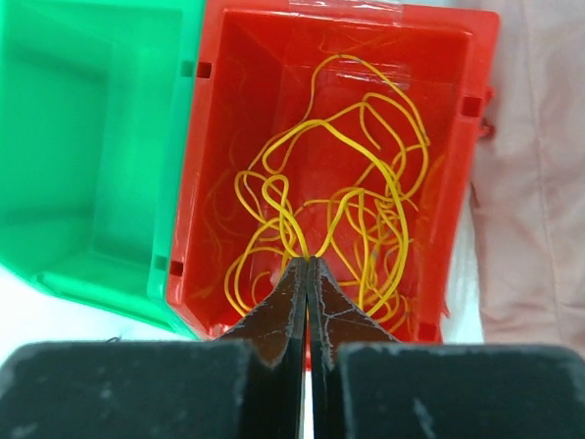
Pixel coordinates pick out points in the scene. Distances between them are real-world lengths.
Going straight from the spot at 212,320 to the spot at 559,215 covers 175 millimetres.
Along the viewing axis, the spot at 212,320 lies beyond the spot at 508,48 by 48 millimetres.
The z-distance from the camera to the spot at 72,306 is 314 millimetres.
The spot at 263,14 is at a depth of 173 millimetres.
In this image, the depth of the spot at 159,1 is roughly 186 millimetres.
The distance between the lens and the spot at 559,215 is 183 millimetres.
The depth at the spot at 87,270 is 268 millimetres.
Between the spot at 508,48 and the spot at 263,14, the distance is 105 millimetres.
